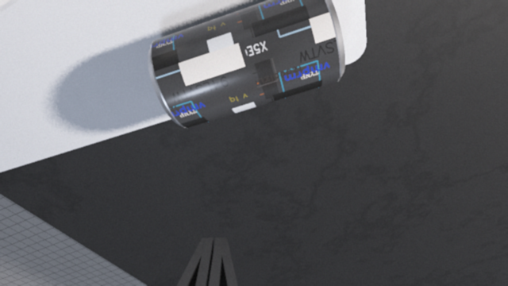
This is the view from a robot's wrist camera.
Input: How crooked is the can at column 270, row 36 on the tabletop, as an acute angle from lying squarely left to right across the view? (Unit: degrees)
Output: 17
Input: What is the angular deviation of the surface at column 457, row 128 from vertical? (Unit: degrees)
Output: 90
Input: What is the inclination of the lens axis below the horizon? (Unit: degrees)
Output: 50
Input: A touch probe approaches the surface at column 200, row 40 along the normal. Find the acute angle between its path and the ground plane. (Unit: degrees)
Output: 27
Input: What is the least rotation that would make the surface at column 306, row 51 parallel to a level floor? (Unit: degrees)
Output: 15
